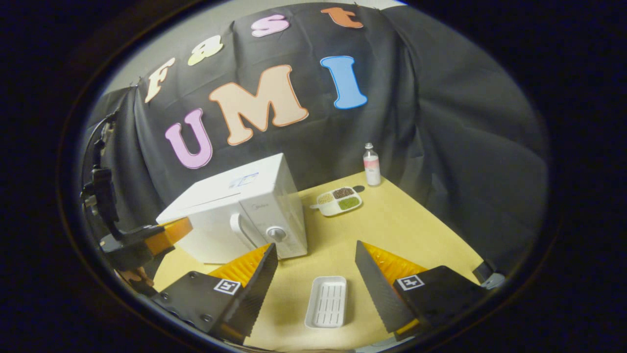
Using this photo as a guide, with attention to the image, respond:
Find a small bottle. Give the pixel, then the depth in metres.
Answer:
[372,164], 0.571 metres

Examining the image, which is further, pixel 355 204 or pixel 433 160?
pixel 433 160

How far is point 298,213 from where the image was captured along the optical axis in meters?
0.461

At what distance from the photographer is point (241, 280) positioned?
0.074m

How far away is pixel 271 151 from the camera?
0.639 meters

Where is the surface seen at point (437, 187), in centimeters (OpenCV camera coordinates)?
(73.2, 4.5, 71.9)

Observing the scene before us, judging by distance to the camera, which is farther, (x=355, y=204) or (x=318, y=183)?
(x=318, y=183)

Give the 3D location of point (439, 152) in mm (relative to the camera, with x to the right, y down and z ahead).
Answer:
(662, -167, 615)

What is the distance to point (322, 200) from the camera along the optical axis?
0.612 meters

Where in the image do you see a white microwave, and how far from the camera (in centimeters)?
(240,210), 28.3 centimeters

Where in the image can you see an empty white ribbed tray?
(326, 302)

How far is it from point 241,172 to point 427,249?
566 millimetres

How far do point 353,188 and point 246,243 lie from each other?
1.610 ft

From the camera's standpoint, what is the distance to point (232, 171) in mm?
487

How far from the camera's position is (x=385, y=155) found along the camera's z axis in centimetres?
73.0

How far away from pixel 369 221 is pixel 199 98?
87.4 cm

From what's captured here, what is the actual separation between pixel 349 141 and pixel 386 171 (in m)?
0.287

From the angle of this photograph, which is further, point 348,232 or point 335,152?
point 335,152

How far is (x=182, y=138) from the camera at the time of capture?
21.19 inches

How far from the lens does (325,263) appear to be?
35.1 cm
